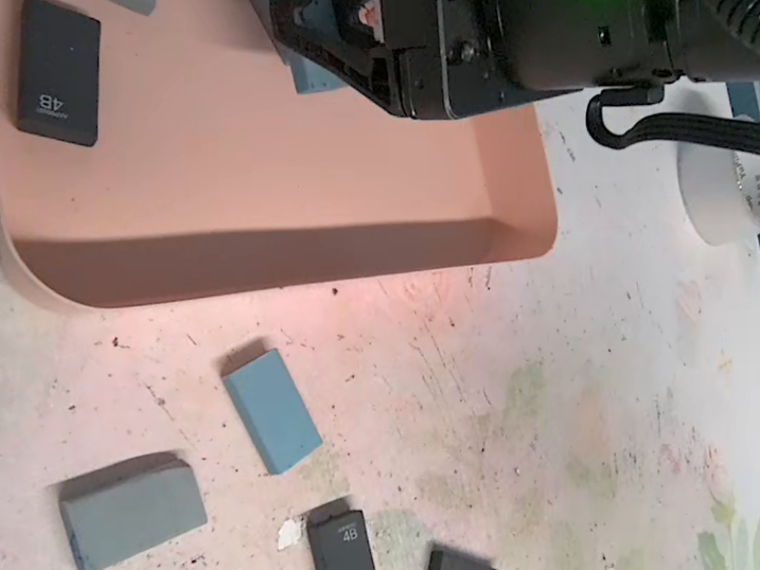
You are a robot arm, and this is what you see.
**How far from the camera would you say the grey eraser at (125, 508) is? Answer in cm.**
25.2

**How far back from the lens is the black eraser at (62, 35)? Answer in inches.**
10.3

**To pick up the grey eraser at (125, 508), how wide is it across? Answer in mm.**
31

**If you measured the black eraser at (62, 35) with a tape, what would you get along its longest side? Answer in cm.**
4.8

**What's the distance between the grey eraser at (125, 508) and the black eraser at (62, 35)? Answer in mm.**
163

